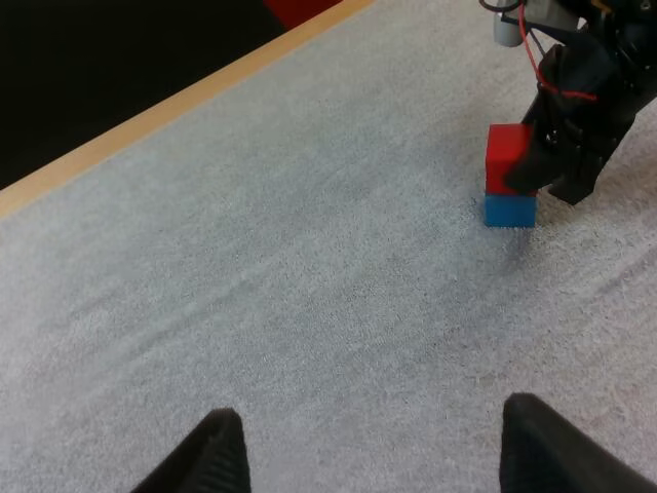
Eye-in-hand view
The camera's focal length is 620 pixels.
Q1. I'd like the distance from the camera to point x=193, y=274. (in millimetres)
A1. 569 millimetres.

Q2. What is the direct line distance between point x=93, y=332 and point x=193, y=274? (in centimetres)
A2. 9.9 centimetres.

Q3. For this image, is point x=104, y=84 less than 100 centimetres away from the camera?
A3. Yep.

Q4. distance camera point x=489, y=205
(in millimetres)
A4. 513 millimetres.

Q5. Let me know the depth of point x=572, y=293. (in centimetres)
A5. 48.4 centimetres.

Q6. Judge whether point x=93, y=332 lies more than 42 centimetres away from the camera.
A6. Yep.

